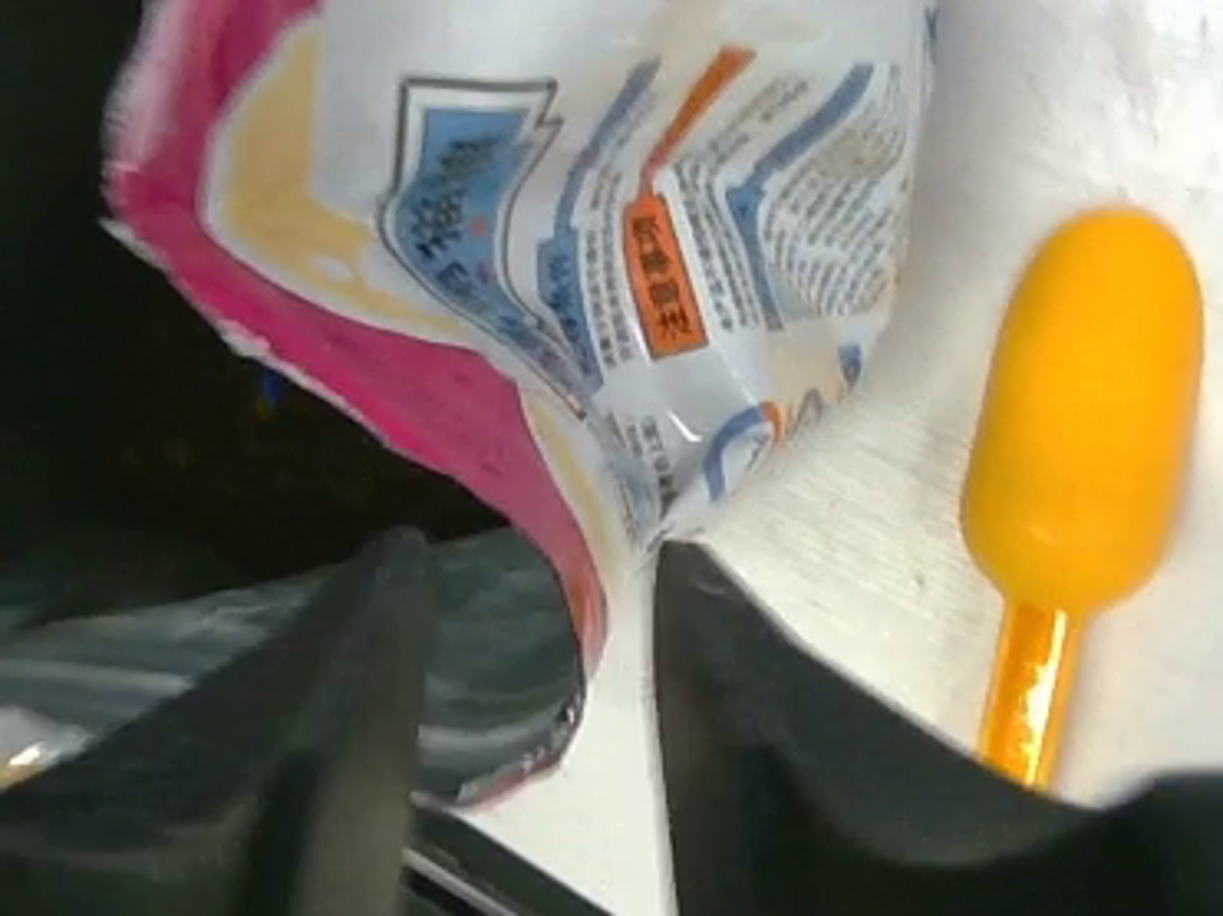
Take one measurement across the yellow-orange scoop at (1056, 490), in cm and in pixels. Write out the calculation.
Real size ≈ 5.6 cm
Edges: (970, 470), (1173, 518)
Apparent size = sqrt((1173 - 970)^2 + (518 - 470)^2) = 209 px
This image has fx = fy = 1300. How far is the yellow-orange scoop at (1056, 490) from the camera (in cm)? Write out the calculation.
Depth = focal length * real size / apparent size = 1300 * 5.6 / 209 = 34.8 cm
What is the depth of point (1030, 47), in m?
0.381
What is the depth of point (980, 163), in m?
0.392
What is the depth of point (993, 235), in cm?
39.3
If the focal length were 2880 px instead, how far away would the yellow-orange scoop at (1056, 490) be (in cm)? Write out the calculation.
Depth = focal length * real size / apparent size = 2880 * 5.6 / 209 = 77.2 cm
